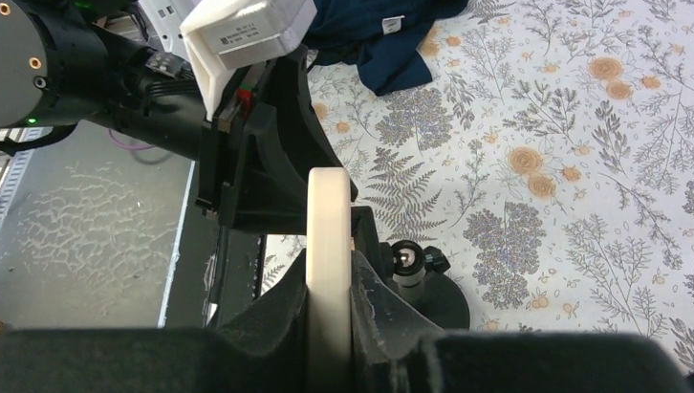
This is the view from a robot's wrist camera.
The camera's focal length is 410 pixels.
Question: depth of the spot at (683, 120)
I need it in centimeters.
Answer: About 51.1 cm.

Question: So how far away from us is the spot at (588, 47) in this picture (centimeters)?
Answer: It's 58.9 cm away.

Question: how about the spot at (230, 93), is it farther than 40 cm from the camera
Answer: nope

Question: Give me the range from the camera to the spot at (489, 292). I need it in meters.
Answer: I'd say 0.459 m.

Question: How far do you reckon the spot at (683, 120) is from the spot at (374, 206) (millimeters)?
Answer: It's about 387 mm.

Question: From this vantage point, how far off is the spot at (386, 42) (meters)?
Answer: About 0.620 m.

